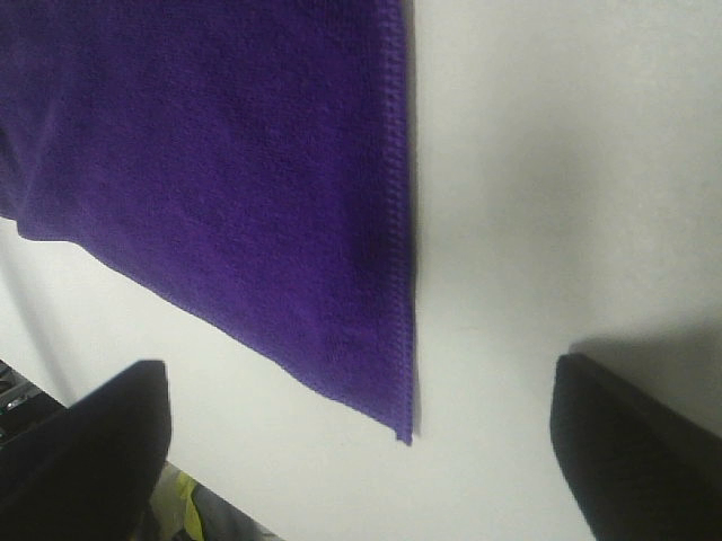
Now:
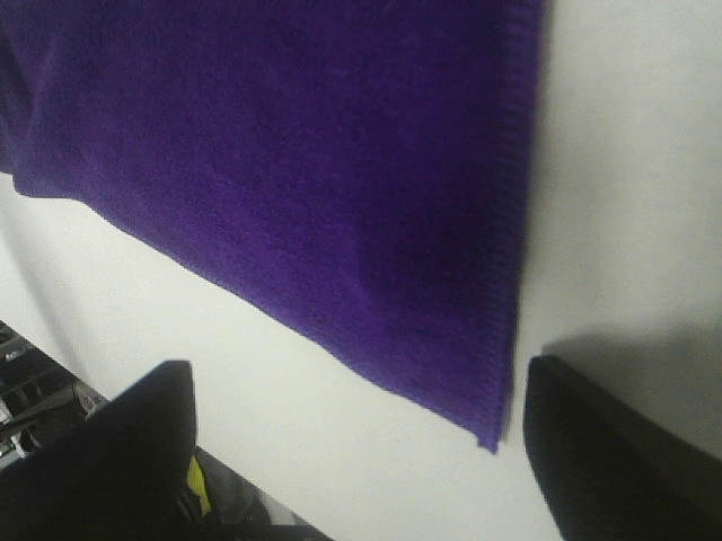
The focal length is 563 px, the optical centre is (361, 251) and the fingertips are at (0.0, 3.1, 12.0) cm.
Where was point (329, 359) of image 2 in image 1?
[283, 373]
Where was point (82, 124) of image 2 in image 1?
[76, 175]
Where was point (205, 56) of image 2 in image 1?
[175, 118]
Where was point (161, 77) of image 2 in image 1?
[141, 134]
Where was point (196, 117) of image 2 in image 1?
[169, 168]
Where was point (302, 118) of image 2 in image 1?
[250, 169]
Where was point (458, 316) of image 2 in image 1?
[372, 327]
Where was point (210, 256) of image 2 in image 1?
[184, 287]
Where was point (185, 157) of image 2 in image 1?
[161, 201]
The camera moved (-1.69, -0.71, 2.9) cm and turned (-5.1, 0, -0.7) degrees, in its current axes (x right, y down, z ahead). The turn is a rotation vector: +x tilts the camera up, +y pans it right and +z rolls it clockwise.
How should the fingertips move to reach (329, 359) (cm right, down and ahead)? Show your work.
Same point in image 1: (283, 373)
Lens distortion: small
Without the rotation = (283, 373) rotated by (5.1, 0, 0.7) degrees = (283, 320)
Disparity in x = 283 - 329 = -46 px
Pixels from centre = 283 - 361 = -78 px
Depth = (focal length · move right - pixels from centre · move ahead) / disparity = (563 · (-1.69) - (-78) · 2.9) / (-46) = (-951.47 - (-226.2)) / (-46) = -725.27 / (-46) = 15.8 cm
Right of the camera = (x - centre x) · depth / focal length = (329 - 361) · 15.8 / 563 = -0.9 cm
Down from the camera = (y - centre y) · depth / focal length = (359 - 251) · 15.8 / 563 = 3.0 cm
Offset = (right, down, depth) - fingertips = (-0.9, 3.0, 15.8) - (0.0, 3.1, 12.0) = (-0.9, -0.1, 3.8) cm
If I closed now, would that point be between the fingertips? no
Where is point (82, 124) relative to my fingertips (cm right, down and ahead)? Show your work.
Same point in image 1: (76, 175)
Lens distortion: small
Without the rotation = (76, 175) rotated by (5.1, 0, 0.7) degrees = (73, 120)
Disparity in x = 73 - 82 = -9 px, too small to triangulate
Depth by eye ≈ 17.1 cm
Right of the camera = (x - centre x) · depth / focal length = (82 - 361) · 17.1 / 563 = -8.5 cm
Down from the camera = (y - centre y) · depth / focal length = (124 - 251) · 17.1 / 563 = -3.9 cm
Offset = (right, down, depth) - fingertips = (-8.5, -3.9, 17.1) - (0.0, 3.1, 12.0) = (-8.5, -7.0, 5.1) cm
If I closed now, would that point be between the fingertips? no
